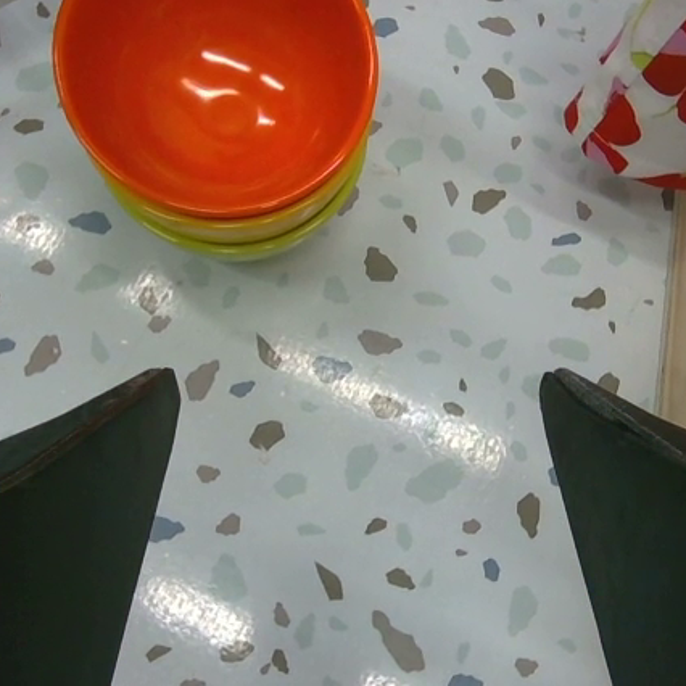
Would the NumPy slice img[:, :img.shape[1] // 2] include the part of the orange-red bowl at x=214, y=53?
yes
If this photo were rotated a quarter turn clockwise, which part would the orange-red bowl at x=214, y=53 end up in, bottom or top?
top
